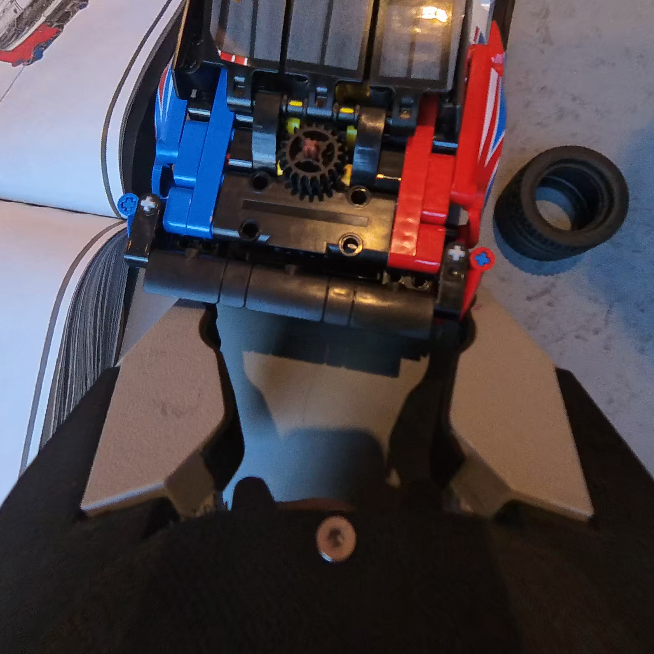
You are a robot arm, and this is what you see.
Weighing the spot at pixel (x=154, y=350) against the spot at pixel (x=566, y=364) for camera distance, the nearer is the spot at pixel (x=154, y=350).
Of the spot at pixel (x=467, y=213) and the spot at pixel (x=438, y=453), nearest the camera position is the spot at pixel (x=438, y=453).
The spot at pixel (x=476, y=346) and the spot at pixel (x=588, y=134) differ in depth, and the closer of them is the spot at pixel (x=476, y=346).
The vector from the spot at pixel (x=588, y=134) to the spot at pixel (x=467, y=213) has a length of 4.1 inches.
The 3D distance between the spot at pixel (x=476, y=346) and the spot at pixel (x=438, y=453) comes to 1.3 inches.
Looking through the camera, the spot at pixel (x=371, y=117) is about 3.7 inches away.
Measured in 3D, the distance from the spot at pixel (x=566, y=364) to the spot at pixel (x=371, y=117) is 5.1 inches.
